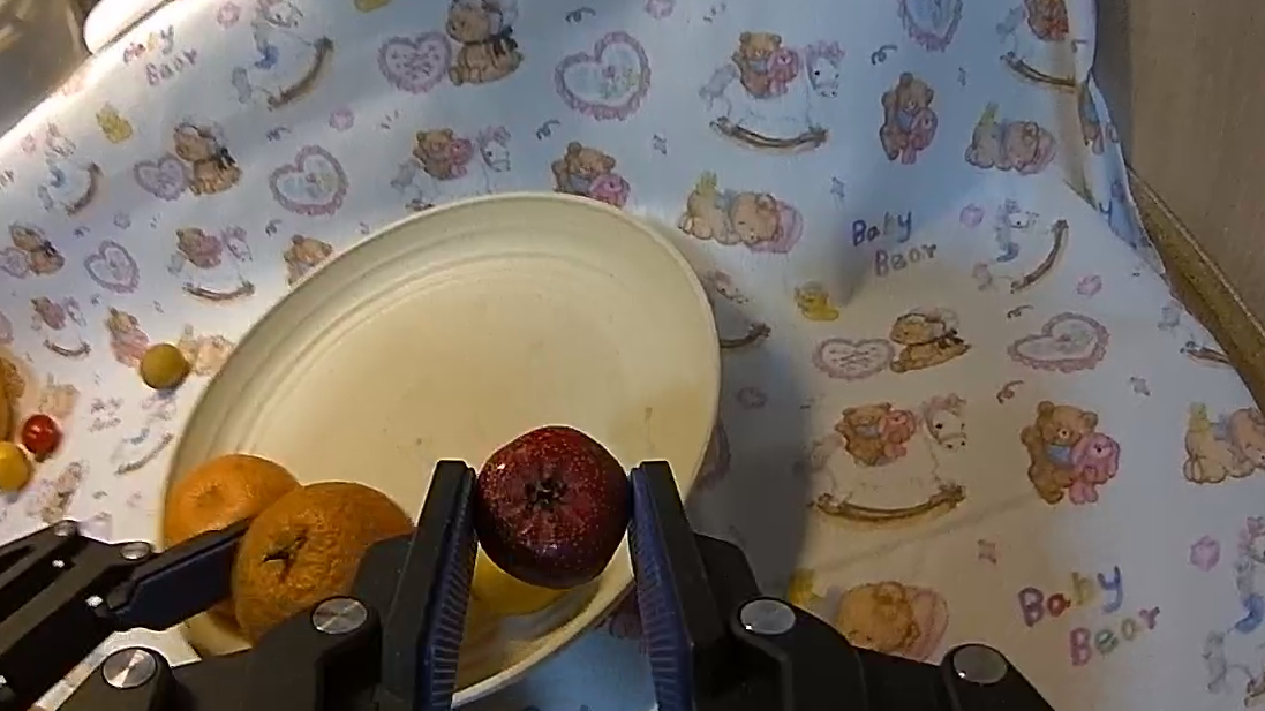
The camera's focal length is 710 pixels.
**Once the picture is given a quarter turn to the left, is the dark red fruit at x=549, y=491 positioned higher or lower than the small yellow fruit at x=5, y=466?
(A) lower (B) higher**
B

**Scanning the image column by column from right to left, which do you reach first, the dark red fruit at x=549, y=491 or the small yellow fruit at x=5, y=466?
(A) the dark red fruit (B) the small yellow fruit**
A

**Is the claim 'the small yellow fruit at x=5, y=466 is nearer the camera than the dark red fruit at x=549, y=491' true?
(A) no (B) yes**
A

